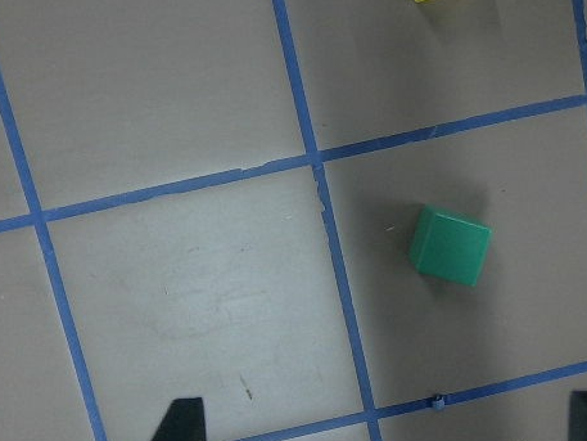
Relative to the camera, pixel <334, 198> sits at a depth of 512mm.
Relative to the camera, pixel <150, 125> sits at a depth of 507mm.
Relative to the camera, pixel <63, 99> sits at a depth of 506mm.
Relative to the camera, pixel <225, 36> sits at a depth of 490mm.
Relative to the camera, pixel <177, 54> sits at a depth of 495mm.
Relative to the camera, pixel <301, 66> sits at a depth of 492mm.
